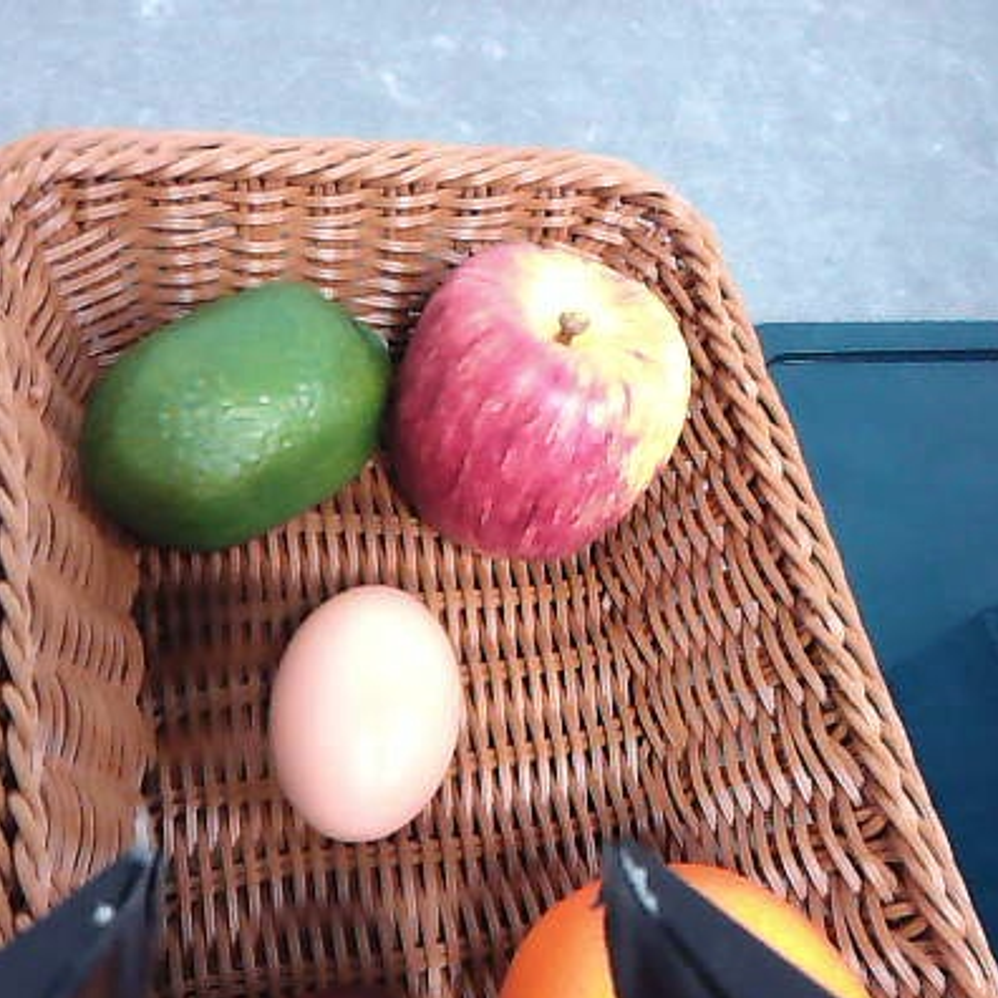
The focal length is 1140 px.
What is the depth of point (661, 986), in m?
0.10
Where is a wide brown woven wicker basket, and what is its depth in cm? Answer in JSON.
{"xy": [676, 691], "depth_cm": 29.6}
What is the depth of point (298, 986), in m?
0.26
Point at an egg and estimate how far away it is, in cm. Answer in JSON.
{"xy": [369, 679], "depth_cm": 25.1}
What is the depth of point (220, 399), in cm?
25.3
